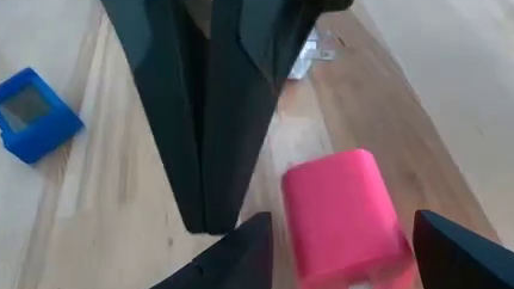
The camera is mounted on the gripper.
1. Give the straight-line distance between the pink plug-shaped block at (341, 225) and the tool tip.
0.4 centimetres in a straight line.
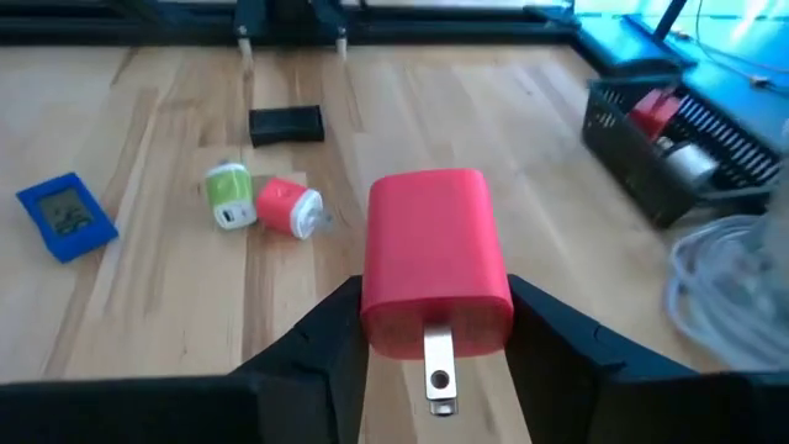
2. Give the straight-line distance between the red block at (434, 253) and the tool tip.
3.1 centimetres in a straight line.
